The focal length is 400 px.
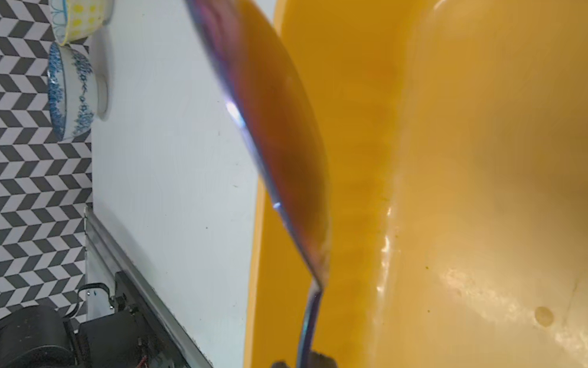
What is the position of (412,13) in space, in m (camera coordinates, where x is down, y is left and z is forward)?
(-0.060, -0.044, 0.147)

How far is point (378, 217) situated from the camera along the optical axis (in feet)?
0.577

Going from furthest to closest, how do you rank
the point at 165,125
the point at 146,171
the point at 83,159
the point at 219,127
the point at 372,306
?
the point at 83,159 > the point at 146,171 > the point at 165,125 > the point at 219,127 > the point at 372,306

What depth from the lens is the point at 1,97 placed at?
52.9cm

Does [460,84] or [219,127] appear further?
[219,127]

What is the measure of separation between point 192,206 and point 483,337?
23.0 centimetres

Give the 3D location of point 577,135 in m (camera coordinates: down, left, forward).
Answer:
(-0.014, -0.085, 0.125)

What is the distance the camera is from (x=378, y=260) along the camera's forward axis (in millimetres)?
182

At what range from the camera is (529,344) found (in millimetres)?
143

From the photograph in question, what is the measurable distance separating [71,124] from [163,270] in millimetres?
215

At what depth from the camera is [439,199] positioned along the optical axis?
0.525 feet

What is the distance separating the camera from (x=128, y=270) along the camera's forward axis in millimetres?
444

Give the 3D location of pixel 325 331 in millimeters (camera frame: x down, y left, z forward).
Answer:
(58, -13, 177)

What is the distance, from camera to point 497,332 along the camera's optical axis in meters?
0.150

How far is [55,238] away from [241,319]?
0.492 meters

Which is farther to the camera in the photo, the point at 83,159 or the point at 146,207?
the point at 83,159

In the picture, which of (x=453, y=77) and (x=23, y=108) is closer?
(x=453, y=77)

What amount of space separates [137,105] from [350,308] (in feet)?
1.003

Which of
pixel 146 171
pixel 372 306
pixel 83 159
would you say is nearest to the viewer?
pixel 372 306

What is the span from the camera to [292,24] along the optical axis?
12.1cm

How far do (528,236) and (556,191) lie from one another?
1.7 centimetres

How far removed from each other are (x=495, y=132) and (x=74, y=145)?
2.044 ft

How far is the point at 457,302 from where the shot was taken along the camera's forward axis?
0.160 meters
